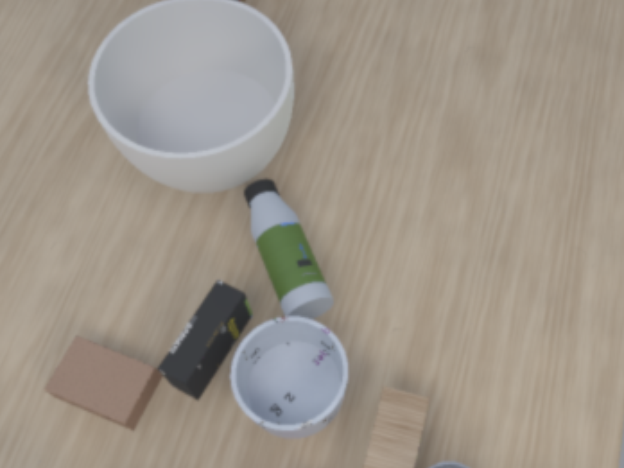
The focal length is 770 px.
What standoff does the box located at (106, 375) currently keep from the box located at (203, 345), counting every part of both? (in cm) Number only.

1

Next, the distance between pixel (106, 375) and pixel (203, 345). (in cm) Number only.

9

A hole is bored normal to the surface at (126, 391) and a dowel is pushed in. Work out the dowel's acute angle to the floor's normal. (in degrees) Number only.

0

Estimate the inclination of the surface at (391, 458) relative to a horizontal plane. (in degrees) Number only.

0

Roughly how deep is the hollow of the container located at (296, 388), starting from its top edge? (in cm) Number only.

4

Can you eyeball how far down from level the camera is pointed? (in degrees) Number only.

63

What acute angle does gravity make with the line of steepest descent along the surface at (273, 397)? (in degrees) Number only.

90

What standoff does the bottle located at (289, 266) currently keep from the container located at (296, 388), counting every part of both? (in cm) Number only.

1

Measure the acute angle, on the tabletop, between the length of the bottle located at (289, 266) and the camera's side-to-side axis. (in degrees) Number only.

69

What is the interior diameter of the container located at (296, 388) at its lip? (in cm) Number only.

8

